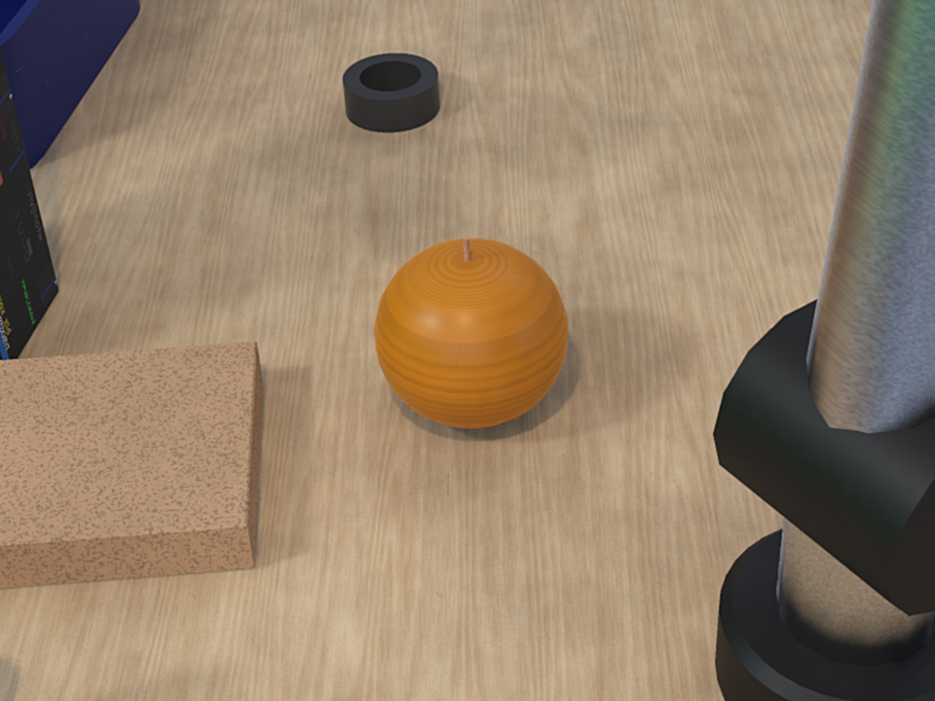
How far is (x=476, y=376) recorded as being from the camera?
0.63 m

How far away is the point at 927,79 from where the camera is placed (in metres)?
0.41

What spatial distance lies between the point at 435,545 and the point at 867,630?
173 mm

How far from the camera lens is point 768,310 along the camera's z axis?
72.7 cm

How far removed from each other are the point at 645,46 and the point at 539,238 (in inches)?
7.55

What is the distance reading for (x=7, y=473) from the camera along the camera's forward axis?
2.068 ft

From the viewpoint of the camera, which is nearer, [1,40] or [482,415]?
[482,415]

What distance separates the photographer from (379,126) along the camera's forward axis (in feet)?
2.81

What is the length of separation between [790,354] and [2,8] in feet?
2.11

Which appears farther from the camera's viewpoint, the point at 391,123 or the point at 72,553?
the point at 391,123

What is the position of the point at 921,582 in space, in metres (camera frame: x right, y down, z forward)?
(0.130, 0.066, 0.480)

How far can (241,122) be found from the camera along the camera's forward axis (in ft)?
2.86

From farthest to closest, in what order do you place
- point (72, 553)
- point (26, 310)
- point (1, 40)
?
point (1, 40) → point (26, 310) → point (72, 553)

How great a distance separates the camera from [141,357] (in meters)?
0.68

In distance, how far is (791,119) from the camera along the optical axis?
850 mm

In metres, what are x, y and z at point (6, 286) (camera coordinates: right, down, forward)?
(-0.194, -0.027, 0.705)

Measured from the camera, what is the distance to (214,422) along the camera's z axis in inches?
25.53

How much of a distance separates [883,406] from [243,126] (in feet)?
1.59

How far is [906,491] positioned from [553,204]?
0.37m

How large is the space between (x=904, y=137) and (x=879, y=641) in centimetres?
17.3

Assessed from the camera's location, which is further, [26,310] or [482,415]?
[26,310]

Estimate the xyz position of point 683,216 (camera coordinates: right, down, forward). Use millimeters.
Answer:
(101, -63, 786)

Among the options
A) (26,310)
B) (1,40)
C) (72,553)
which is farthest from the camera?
(1,40)
